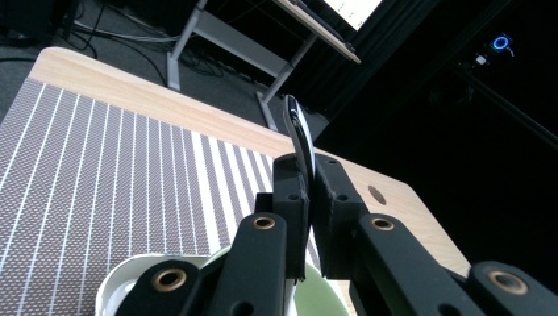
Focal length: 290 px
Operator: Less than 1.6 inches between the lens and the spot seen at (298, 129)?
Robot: no
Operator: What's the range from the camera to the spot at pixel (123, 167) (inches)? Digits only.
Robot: 9.7
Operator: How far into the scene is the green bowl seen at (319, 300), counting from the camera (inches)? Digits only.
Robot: 7.8
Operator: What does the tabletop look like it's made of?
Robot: It seems to be made of light-coloured wood or a wood-look laminate.
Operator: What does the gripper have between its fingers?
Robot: A shiny, slender metallic object
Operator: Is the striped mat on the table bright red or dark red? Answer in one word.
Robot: Grey
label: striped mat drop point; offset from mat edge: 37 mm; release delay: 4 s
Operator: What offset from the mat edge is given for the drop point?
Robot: 37 mm
